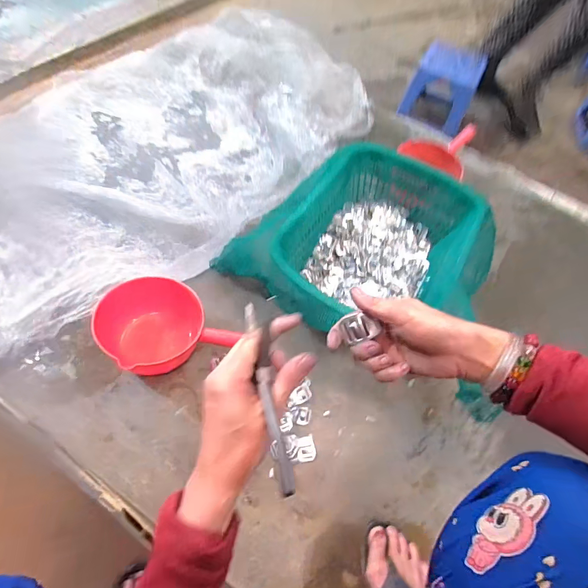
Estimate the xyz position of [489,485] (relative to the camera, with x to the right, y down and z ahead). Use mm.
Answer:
(175, 172, 316)

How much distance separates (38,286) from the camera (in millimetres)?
739

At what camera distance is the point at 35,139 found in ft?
3.21

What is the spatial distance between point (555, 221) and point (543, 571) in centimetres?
108.0

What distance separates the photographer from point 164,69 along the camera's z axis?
1196 mm

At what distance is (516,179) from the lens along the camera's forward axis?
41.13 inches

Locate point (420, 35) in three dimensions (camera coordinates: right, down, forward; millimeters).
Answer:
(634, -1294, 1769)

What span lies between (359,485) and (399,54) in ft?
6.06

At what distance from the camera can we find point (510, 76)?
1397 mm

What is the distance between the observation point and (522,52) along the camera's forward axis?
4.419 feet

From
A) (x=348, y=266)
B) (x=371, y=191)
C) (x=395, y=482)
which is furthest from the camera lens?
(x=371, y=191)

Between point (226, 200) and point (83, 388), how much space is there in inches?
21.51

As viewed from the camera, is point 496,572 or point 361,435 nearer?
point 496,572

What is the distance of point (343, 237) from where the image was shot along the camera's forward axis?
807 millimetres

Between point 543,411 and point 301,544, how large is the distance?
0.45 m

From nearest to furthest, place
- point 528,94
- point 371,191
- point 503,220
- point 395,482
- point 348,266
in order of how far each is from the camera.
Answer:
point 395,482, point 348,266, point 371,191, point 503,220, point 528,94

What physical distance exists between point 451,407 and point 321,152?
0.69 metres

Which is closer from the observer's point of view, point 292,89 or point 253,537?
point 253,537

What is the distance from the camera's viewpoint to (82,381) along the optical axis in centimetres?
64.9

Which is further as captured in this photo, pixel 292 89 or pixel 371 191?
pixel 292 89

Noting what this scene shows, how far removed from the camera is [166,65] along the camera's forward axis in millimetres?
1200

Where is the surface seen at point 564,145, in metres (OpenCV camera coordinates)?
(1.031, -0.568, 1.347)

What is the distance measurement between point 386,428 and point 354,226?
0.45 metres
